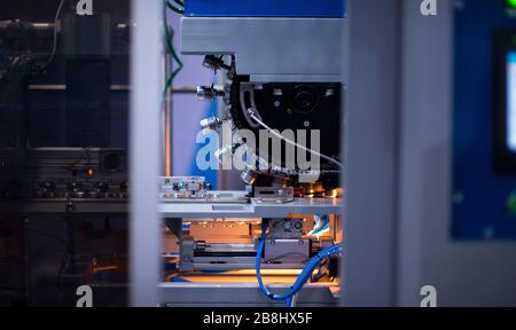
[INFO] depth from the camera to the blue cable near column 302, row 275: 154.5 cm
